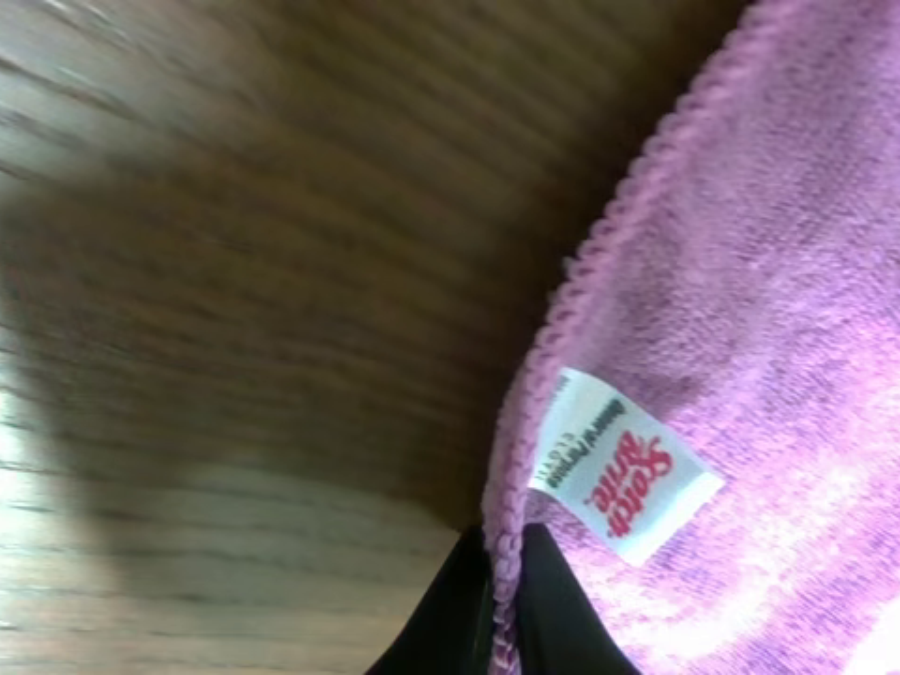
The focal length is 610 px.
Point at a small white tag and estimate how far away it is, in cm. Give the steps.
Position in the image: (619, 469)
Edges: (575, 514), (651, 416)
Span in pixels = sqrt((651 - 575)**2 + (514 - 416)**2) = 124 px
Real span ~ 2.0 cm
Distance = focal length * real span / span in pixels = 610 * 2.0 / 124 = 9.8 cm
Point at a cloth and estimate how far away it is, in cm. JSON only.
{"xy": [827, 293], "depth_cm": 9.4}
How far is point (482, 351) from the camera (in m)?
0.083
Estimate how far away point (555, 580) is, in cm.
7.3
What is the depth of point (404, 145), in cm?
6.6
